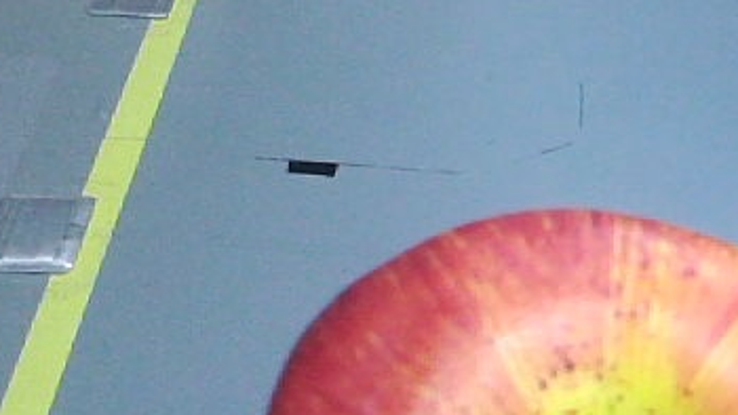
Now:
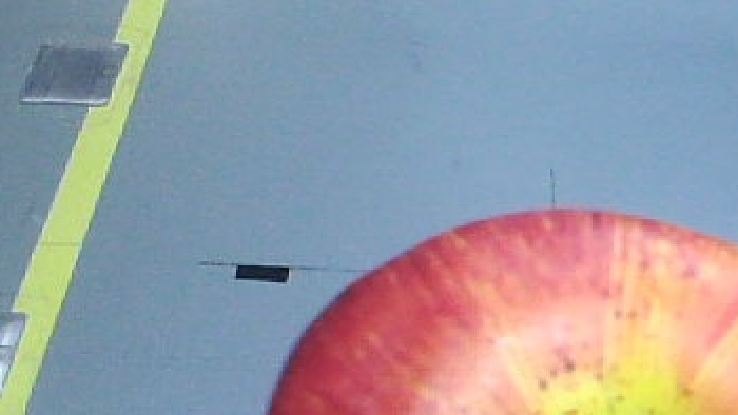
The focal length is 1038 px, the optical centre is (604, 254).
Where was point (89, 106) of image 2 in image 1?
[151, 18]
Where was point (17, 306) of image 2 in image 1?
[87, 191]
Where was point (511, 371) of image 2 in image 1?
moved
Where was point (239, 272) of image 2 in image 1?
[290, 167]
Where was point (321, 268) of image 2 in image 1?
[367, 165]
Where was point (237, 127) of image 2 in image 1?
[287, 39]
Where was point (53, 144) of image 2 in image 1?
[118, 51]
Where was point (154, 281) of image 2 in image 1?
[213, 172]
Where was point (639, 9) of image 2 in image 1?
out of view
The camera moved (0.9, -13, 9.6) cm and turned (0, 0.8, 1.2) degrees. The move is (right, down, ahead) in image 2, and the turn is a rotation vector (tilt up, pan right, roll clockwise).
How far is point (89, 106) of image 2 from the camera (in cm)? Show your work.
Match in image 1: (151, 18)
Lens distortion: small
With the camera's turn undone = (151, 18) rotated by (0, -0.8, -1.2) degrees = (129, 26)
Shift in y = 26 - 106 = -80 px
Pixels from centre = 26 - 254 = -228 px
Depth = (focal length * move down - pixels from centre * move ahead) / shift = (1038 * (-13) - (-228) * 9.6) / (-80) = (-13494 - (-2188.8)) / (-80) = -11305.2 / (-80) = 141.3 cm
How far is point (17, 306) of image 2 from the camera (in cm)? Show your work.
Match in image 1: (87, 191)
Lens distortion: small
With the camera's turn undone = (87, 191) rotated by (0, -0.8, -1.2) degrees = (68, 202)
Shift in y = 202 - 306 = -104 px
Pixels from centre = 202 - 254 = -52 px
Depth = (focal length * move down - pixels from centre * move ahead) / shift = (1038 * (-13) - (-52) * 9.6) / (-104) = (-13494 - (-499.2)) / (-104) = -12994.8 / (-104) = 124.9 cm
